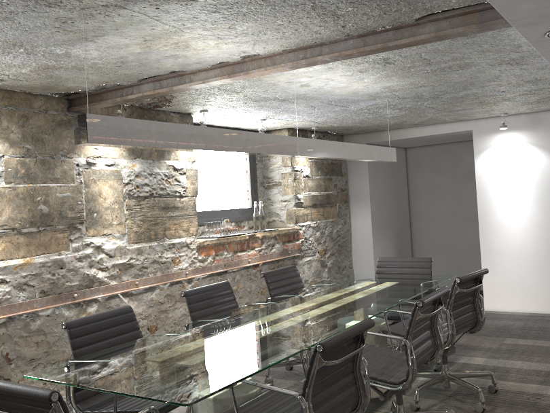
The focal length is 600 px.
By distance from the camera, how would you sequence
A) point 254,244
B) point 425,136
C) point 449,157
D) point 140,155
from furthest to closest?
point 449,157
point 425,136
point 254,244
point 140,155

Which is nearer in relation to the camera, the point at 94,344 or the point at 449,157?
the point at 94,344

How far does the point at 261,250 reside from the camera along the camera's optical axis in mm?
5905

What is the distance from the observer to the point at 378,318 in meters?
4.33

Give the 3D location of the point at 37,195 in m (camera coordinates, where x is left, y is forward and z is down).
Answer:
(1.51, 3.79, -0.07)

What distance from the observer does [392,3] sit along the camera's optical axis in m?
2.45

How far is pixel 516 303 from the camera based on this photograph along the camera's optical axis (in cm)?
663

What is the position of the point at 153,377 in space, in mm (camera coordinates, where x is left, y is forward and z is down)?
(475, 2370, 668)

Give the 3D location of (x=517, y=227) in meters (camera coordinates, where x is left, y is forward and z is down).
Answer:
(-2.64, 6.59, 0.22)

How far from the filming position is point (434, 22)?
2.73 meters

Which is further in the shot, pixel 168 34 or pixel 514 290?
pixel 514 290

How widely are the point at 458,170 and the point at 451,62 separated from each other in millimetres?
4804

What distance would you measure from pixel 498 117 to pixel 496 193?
0.85 m

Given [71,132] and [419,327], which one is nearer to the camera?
[419,327]

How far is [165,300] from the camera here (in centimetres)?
474

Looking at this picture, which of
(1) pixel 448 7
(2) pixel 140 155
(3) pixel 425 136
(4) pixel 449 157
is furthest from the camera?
(4) pixel 449 157

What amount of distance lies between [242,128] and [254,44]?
331cm

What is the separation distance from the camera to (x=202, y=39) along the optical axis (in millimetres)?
2821

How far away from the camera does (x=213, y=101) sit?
14.9ft

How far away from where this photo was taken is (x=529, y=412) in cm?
369

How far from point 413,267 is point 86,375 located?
3150 millimetres

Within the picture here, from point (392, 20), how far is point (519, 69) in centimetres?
175

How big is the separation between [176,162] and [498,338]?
10.8ft
